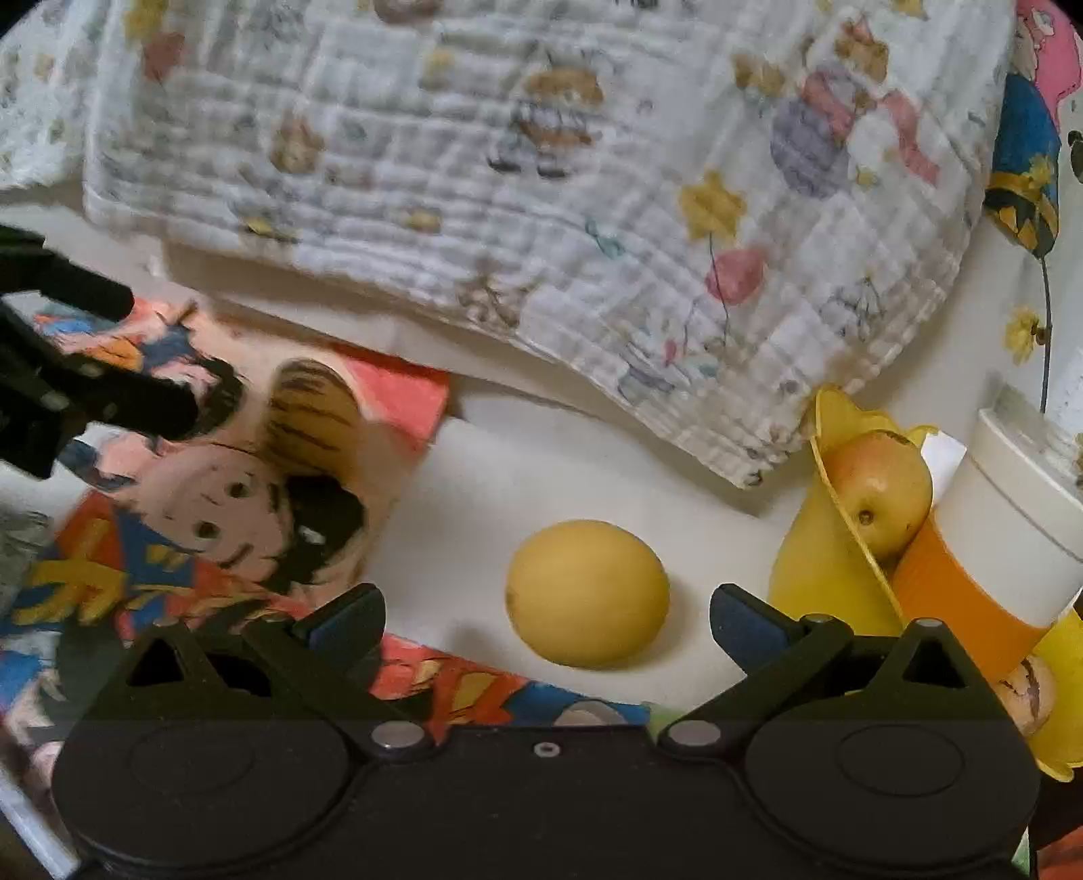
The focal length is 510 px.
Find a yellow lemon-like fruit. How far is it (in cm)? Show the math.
Pixel: (588, 591)
Edge pixels: (506, 594), (668, 594)
Apparent span = 668 - 506 = 162 px
Physical span ≈ 5.8 cm
Distance from the camera = focal length · physical span / apparent span = 510 · 5.8 / 162 = 18.3 cm
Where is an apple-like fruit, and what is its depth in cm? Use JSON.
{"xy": [881, 480], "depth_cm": 17.6}
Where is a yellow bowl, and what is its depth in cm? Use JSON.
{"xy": [825, 569], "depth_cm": 16.1}
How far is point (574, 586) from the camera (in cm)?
16.8
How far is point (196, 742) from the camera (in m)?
0.045
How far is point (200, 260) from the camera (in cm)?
22.4
